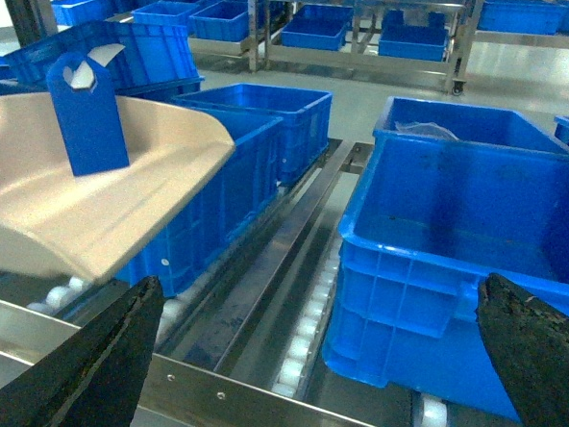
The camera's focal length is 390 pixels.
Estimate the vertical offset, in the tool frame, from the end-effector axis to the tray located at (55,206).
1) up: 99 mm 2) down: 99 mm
2
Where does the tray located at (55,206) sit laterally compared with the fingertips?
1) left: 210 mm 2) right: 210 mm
1
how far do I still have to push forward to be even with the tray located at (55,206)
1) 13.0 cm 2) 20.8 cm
2
